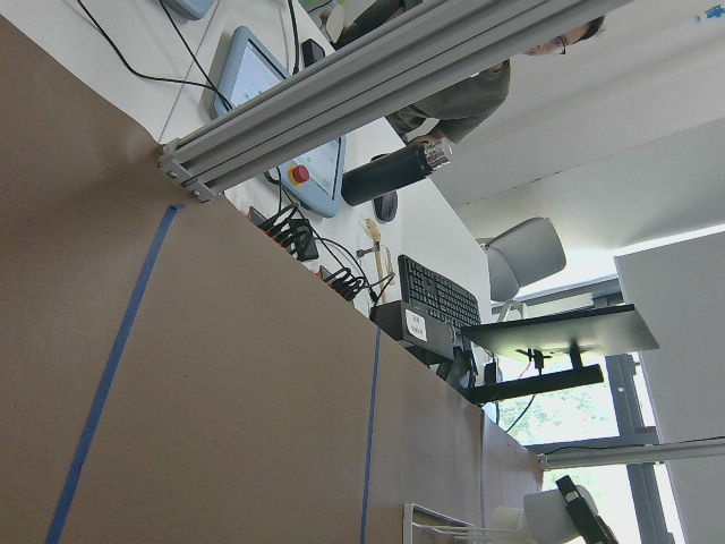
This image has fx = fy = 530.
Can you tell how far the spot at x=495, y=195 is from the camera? 2.37m
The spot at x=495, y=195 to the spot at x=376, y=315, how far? 1.52m
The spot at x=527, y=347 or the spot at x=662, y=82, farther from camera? the spot at x=662, y=82
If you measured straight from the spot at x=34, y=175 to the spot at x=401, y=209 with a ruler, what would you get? 0.94m
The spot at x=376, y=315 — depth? 1.03m
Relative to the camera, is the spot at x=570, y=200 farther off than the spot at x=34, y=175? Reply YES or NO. YES
